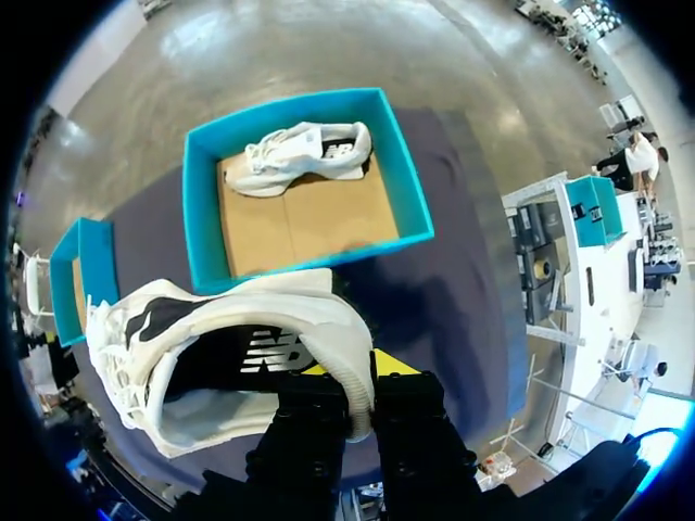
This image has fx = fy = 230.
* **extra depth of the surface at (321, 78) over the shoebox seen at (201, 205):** 94.0 centimeters
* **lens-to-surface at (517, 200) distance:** 95.3 centimeters
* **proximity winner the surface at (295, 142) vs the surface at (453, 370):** The surface at (295, 142)
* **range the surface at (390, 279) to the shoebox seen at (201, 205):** 39.0 centimeters
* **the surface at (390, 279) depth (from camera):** 46.3 centimeters
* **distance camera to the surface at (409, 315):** 46.8 centimeters
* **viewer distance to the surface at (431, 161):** 49.0 centimeters
